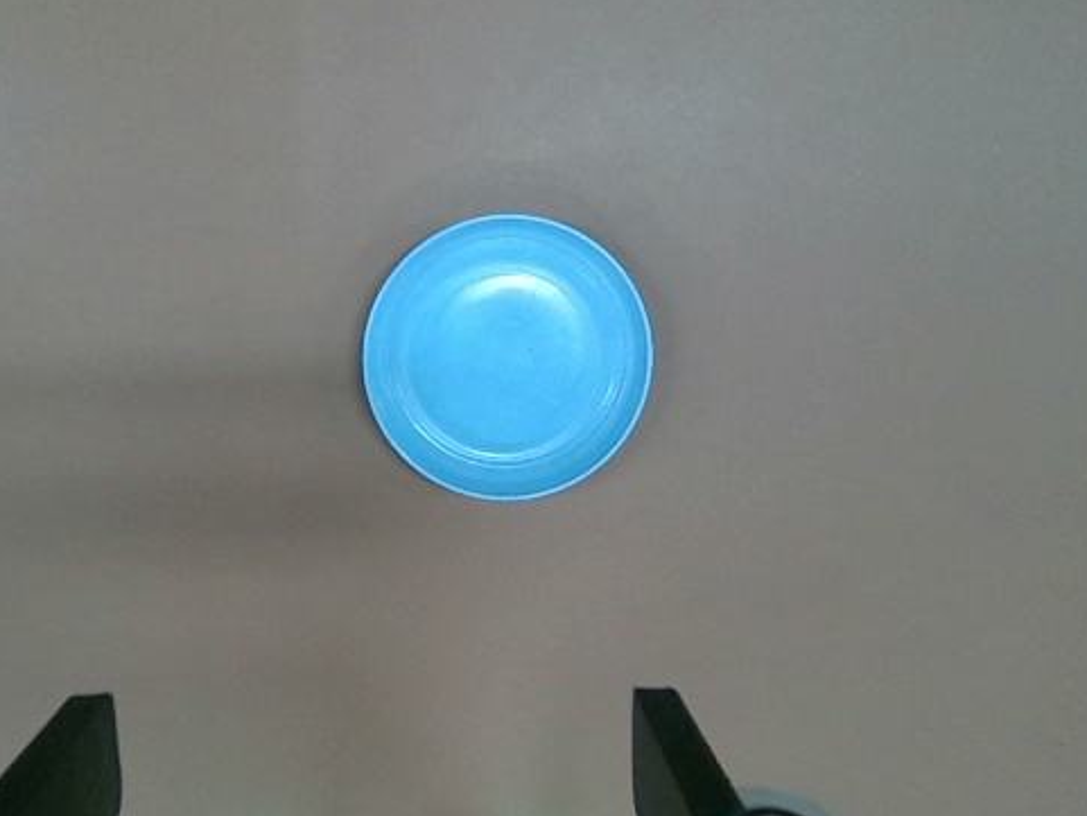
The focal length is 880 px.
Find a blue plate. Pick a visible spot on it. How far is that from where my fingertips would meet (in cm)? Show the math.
Where the fingertips would meet: pixel (374, 706), depth ≈ 16.4 cm
Blue plate: pixel (509, 337), depth ≈ 61.8 cm
Ahead = object depth - fingertip depth = 61.8 - 16.4 = 45.4 cm
Right of the fingertips ≈ 6.5 cm
Down from the fingertips ≈ -9.5 cm
Distance = √(ahead² + right² + down²) = √(45.4² + 6.5² + (-9.5)²) = 46.8 cm
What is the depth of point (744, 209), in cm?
60.0
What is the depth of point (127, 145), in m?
0.604
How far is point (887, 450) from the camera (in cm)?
62.8
